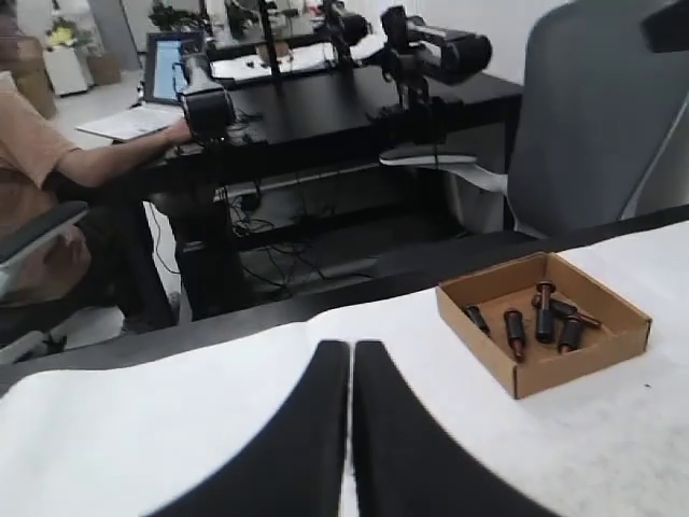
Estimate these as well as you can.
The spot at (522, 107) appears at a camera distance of 45 inches.
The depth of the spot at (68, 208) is 48 inches.
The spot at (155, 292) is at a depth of 56 inches.
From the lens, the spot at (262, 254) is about 79 inches away.
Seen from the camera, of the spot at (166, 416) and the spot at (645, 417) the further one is the spot at (166, 416).
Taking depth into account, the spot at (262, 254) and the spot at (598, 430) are 66 inches apart.
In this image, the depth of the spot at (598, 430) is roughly 17 inches.
